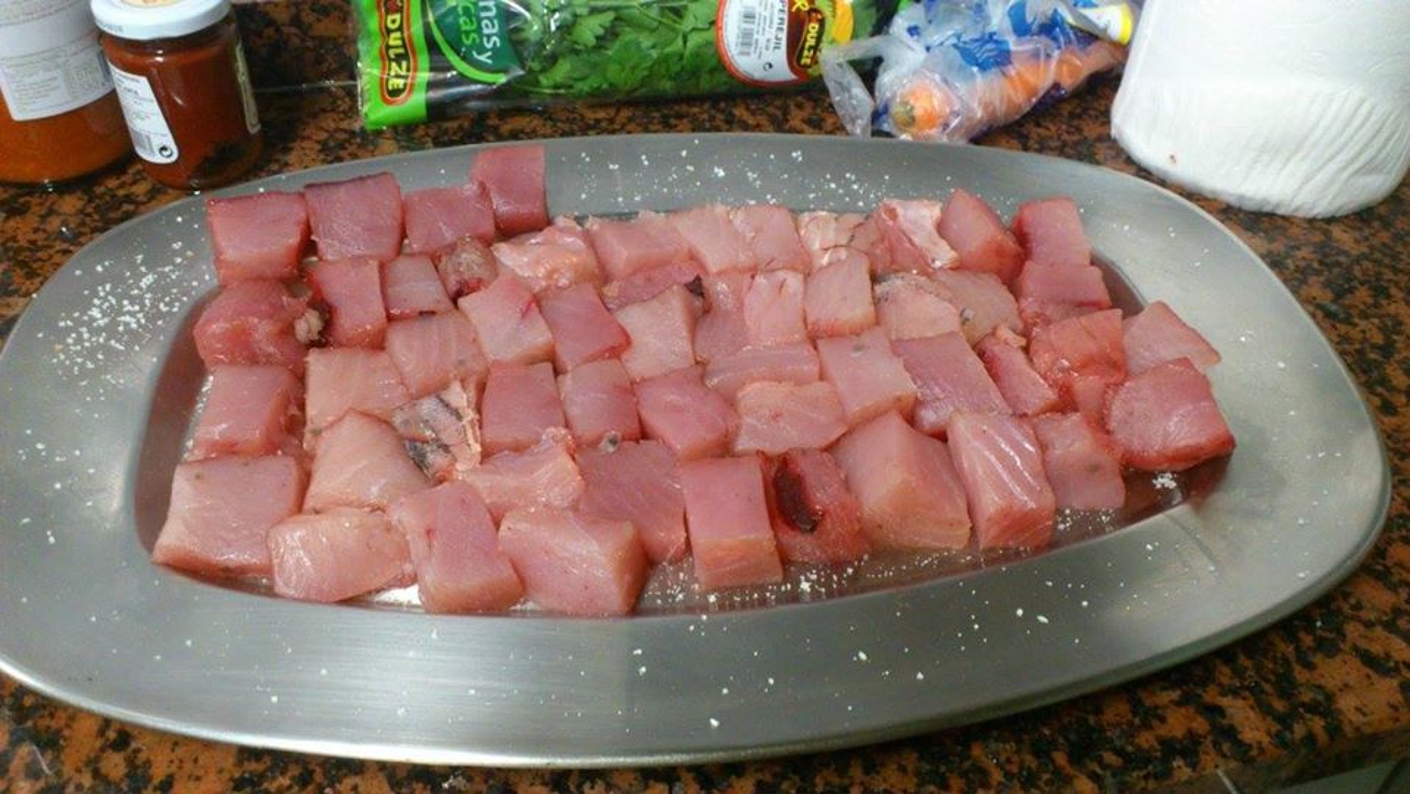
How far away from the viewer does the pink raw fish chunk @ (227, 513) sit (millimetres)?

approximately 532 mm

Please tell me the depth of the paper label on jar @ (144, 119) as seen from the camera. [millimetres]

approximately 635 mm

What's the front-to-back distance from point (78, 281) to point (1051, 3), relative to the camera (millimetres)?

approximately 125 mm

